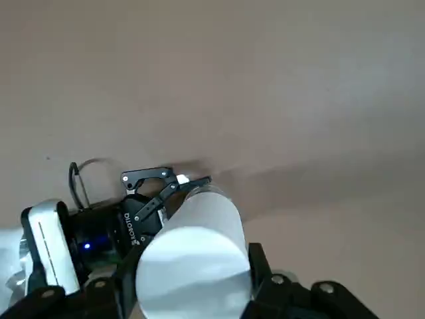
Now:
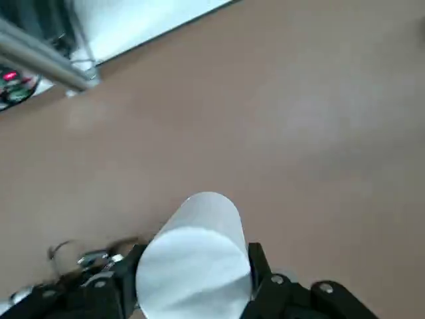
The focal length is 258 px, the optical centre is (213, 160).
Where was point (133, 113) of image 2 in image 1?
out of view
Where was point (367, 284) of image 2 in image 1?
out of view
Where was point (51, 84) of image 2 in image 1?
out of view
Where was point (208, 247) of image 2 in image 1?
moved
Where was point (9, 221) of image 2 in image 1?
[19, 122]
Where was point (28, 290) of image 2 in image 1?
[52, 206]
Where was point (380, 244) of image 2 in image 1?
out of view
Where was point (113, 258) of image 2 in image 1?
[174, 179]
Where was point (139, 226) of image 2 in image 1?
[208, 144]
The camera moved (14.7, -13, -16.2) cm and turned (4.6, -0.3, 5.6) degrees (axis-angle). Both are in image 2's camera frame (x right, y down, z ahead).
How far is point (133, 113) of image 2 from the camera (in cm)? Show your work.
Match in image 1: out of view, so can't triangulate
Depth ≈ 53.1 cm
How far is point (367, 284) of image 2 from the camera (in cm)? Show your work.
Match in image 1: out of view, so can't triangulate
Depth ≈ 48.4 cm
